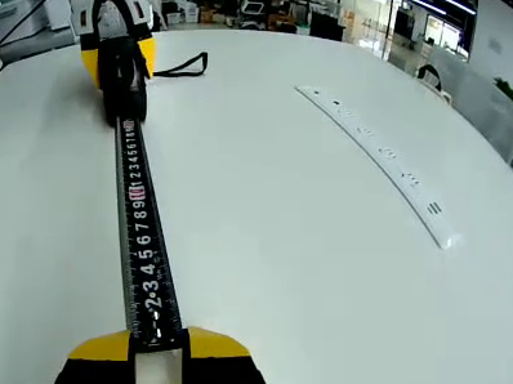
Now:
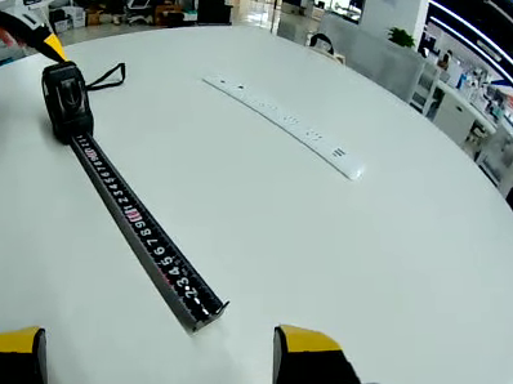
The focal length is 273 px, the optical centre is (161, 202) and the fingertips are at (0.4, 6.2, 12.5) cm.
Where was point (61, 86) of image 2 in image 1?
[113, 58]
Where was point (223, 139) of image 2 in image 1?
[299, 159]
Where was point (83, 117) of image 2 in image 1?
[134, 97]
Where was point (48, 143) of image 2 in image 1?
[97, 123]
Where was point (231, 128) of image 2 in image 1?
[313, 147]
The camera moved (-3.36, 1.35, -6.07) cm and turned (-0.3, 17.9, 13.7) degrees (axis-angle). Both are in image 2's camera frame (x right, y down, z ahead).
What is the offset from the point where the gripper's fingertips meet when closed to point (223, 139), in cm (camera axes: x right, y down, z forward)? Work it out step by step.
In image 1: (299, 159)
Lens distortion: too large to triangulate
Estimated depth ≈ 30.9 cm
Right of the camera ≈ 7.3 cm
Down from the camera ≈ -7.3 cm
From the fingertips = (right, down, depth) − fingertips = (7.3, -7.3, 30.9) − (0.4, 6.2, 12.5) = (6.9, -13.5, 18.4) cm
Is that point where the fingertips would close? no
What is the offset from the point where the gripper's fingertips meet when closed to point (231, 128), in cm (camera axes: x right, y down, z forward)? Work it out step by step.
In image 1: (313, 147)
Lens distortion: too large to triangulate
Estimated depth ≈ 32.7 cm
Right of the camera ≈ 8.7 cm
Down from the camera ≈ -9.3 cm
From the fingertips = (right, down, depth) − fingertips = (8.7, -9.3, 32.7) − (0.4, 6.2, 12.5) = (8.3, -15.5, 20.2) cm
Is that point where the fingertips would close? no
